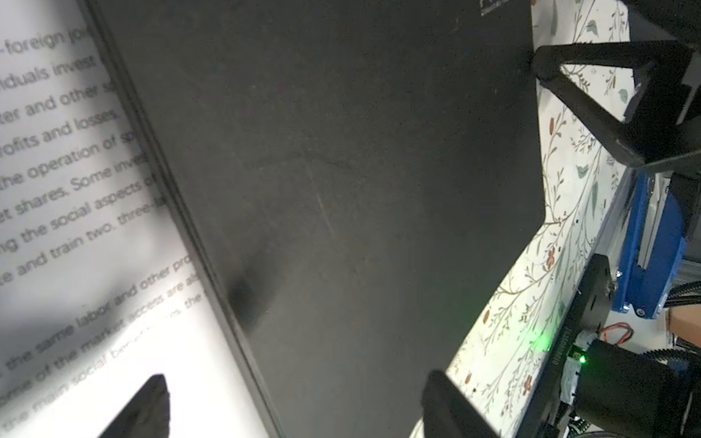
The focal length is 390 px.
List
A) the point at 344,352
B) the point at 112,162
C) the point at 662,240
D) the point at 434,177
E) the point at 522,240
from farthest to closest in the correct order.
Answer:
the point at 662,240, the point at 522,240, the point at 434,177, the point at 344,352, the point at 112,162

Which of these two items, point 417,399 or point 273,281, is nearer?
point 273,281

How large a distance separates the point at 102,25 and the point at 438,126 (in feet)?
0.453

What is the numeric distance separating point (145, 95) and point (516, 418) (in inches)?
13.55

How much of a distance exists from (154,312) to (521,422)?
0.322 meters

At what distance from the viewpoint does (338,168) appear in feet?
0.450

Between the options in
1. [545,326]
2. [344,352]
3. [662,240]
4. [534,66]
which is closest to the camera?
[344,352]

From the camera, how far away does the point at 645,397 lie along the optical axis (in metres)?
0.333

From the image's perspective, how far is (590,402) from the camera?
35.3cm

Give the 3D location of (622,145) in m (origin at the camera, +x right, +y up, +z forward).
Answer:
(0.146, 0.040, 0.234)

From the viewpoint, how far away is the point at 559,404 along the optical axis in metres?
0.367

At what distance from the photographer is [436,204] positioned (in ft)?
0.614

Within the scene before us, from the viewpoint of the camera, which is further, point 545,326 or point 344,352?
point 545,326

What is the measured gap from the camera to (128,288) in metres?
0.100

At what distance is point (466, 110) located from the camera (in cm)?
19.4

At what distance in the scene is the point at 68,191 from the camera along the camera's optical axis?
8.5 centimetres

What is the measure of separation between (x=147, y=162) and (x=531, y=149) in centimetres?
23.8

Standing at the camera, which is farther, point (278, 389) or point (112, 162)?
point (278, 389)

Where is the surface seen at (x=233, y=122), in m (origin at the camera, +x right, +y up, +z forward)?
(-0.033, 0.025, 0.104)

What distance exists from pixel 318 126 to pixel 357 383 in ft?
0.321

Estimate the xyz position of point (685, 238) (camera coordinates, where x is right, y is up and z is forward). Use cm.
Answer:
(32.8, -1.4, 44.6)

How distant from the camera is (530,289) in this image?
12.28 inches

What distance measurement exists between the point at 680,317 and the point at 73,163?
0.892 meters
